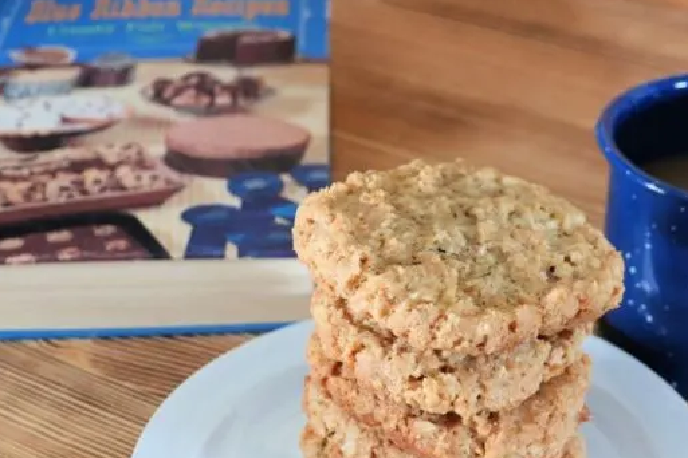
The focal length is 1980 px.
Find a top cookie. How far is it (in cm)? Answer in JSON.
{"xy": [456, 256], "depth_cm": 52.4}
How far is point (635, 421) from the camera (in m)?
0.59
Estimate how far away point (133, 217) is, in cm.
64.8
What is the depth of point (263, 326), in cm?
64.1
